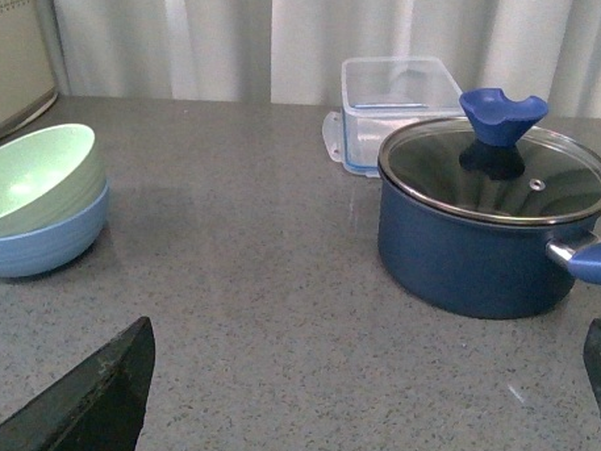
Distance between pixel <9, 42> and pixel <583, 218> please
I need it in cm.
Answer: approx 68.4 cm
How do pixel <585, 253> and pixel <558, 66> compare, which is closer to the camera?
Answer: Pretty sure it's pixel <585, 253>.
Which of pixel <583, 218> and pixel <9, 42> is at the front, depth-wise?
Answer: That's pixel <583, 218>.
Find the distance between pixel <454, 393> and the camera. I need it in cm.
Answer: 32.2 cm or so.
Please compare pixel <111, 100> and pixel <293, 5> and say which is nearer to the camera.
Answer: Pixel <293, 5> sits closer.
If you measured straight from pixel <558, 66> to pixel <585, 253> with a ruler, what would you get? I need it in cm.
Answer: My estimate is 50.7 cm.
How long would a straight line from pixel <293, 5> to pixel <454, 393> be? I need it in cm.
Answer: About 55.5 cm apart.
